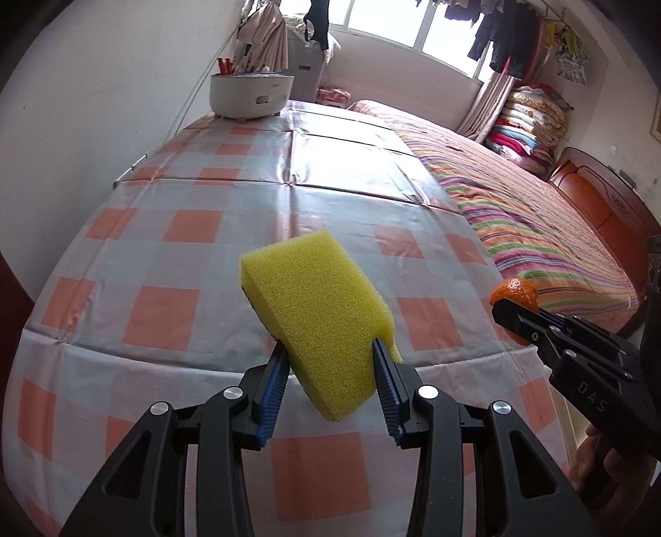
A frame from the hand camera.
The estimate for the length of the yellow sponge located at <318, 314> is 9.0cm.
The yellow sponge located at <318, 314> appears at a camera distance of 11.8cm.
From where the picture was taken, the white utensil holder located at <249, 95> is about 43.1cm away.
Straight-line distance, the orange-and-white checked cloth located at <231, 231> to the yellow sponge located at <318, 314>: 16.3cm.
